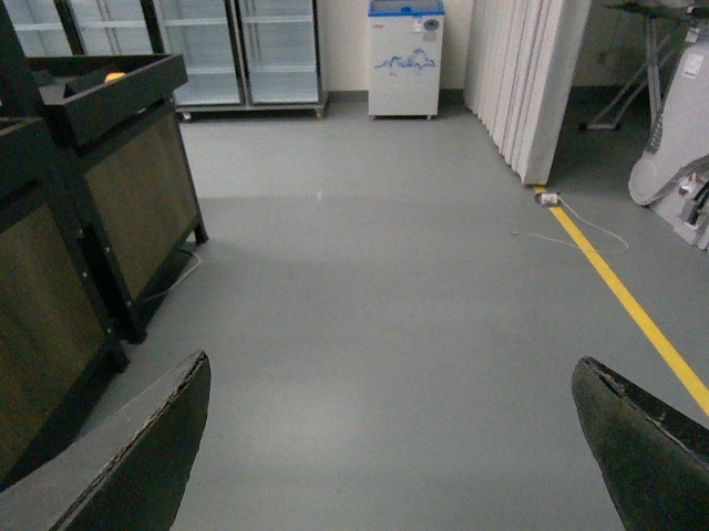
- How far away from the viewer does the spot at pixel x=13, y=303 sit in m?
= 0.888
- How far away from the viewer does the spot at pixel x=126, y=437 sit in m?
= 0.071
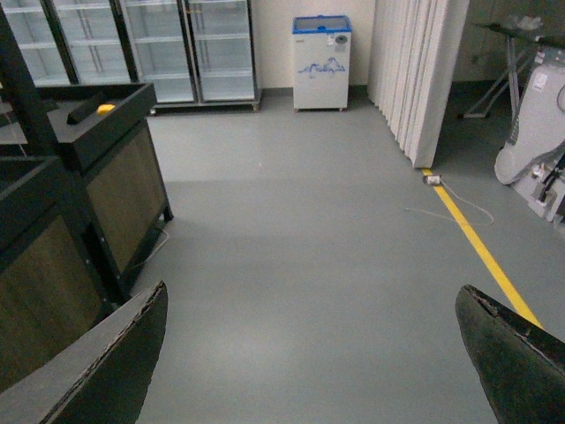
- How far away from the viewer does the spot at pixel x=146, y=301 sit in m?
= 0.086
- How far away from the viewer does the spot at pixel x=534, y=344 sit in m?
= 0.073
